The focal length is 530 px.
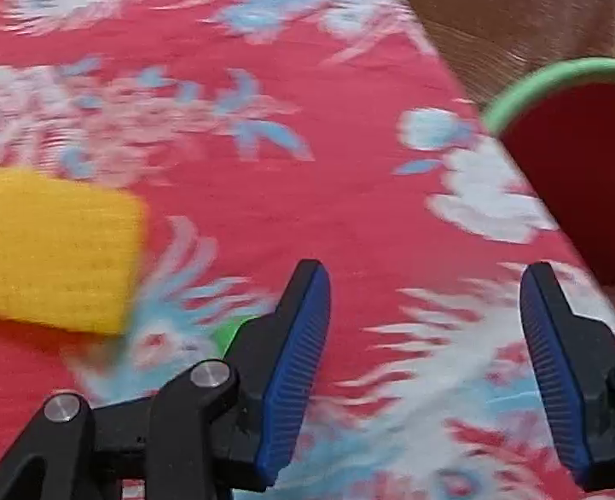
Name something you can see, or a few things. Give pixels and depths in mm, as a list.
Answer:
- bench (115, 88): 222 mm

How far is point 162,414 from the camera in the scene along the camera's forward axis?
0.261 ft

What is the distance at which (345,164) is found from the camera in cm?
20.8

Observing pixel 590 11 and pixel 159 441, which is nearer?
pixel 159 441

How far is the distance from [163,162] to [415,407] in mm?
133

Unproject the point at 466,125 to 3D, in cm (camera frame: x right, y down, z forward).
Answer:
(6.9, -5.4, 21.8)

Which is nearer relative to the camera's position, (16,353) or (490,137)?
(16,353)

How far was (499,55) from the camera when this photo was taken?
620 millimetres

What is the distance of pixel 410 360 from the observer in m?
0.175

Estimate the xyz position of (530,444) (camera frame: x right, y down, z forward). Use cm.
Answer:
(7.1, 7.0, 16.1)

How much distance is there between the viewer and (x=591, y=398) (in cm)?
7.2

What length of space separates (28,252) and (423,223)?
14.9 cm

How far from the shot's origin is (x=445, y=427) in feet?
0.541

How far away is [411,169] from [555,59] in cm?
52.7

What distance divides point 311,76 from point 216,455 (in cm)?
18.8

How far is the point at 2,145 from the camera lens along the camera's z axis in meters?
0.207

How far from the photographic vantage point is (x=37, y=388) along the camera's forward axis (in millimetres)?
167

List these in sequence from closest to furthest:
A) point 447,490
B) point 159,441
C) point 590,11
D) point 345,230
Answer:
point 159,441, point 447,490, point 345,230, point 590,11
